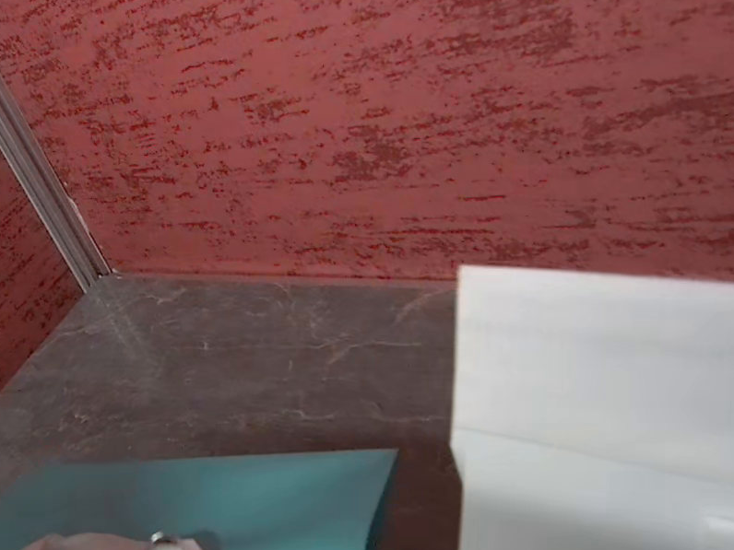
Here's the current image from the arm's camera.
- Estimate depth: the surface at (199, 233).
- 69.7 cm
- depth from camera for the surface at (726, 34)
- 43.3 cm
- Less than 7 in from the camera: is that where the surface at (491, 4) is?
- No
